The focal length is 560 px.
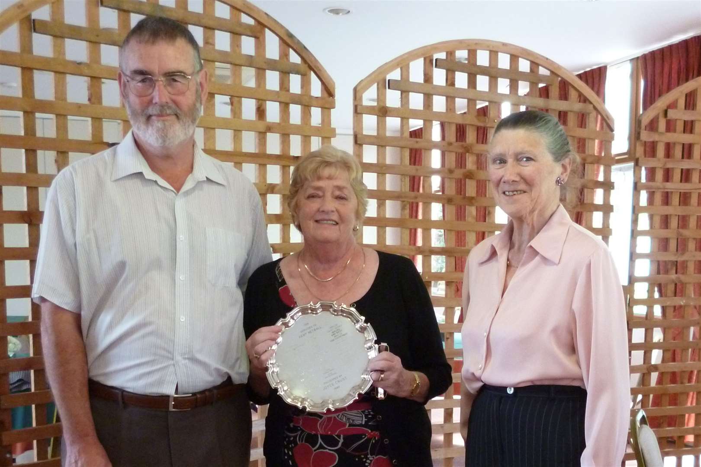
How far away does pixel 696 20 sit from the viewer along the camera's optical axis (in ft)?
13.7

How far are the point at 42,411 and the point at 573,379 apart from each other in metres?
1.92

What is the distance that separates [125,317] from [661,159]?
10.1 feet

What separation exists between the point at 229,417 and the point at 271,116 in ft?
22.2

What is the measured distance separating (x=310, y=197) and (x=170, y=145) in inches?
17.3

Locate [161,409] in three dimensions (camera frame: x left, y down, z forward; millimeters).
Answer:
(512, 478, 1526)

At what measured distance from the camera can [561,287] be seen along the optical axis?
144 centimetres

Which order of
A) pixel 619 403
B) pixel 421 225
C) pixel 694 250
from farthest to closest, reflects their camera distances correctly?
pixel 694 250 > pixel 421 225 > pixel 619 403

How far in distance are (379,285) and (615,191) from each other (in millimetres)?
4621

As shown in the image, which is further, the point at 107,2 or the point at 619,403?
the point at 107,2

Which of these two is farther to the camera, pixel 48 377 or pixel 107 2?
pixel 107 2

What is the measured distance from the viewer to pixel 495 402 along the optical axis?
1.55m

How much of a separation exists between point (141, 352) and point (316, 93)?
478cm

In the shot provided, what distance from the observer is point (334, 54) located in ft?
17.5

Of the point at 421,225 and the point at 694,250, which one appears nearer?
the point at 421,225

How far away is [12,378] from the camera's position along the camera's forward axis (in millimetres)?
3459

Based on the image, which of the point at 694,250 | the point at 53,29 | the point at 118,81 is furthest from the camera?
the point at 694,250

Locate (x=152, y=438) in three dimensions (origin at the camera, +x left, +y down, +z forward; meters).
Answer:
(0.54, 0.56, 1.53)

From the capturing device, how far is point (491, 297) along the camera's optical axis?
162 cm

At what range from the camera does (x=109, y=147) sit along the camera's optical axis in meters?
2.20

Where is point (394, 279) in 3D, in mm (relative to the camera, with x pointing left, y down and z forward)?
(-138, 143, 1746)

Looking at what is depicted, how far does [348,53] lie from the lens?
5.29 metres

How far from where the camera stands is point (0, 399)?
2.03 metres
